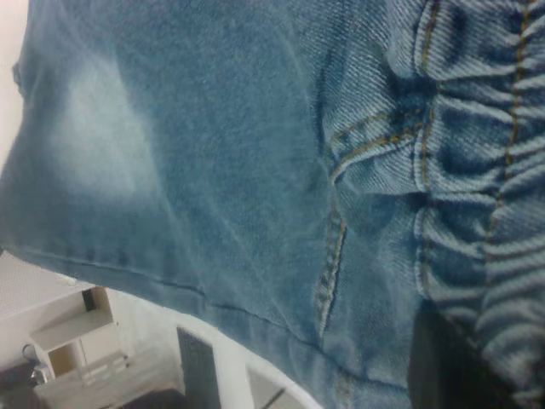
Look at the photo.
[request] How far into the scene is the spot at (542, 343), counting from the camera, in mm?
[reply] 105 millimetres
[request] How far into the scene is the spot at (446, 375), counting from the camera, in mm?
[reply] 94 millimetres
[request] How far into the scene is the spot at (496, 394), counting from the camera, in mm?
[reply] 88 millimetres
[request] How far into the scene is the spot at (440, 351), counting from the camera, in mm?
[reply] 103 millimetres
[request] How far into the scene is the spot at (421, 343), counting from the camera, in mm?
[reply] 115 millimetres
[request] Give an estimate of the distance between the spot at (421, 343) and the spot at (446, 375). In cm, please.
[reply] 2.1 centimetres
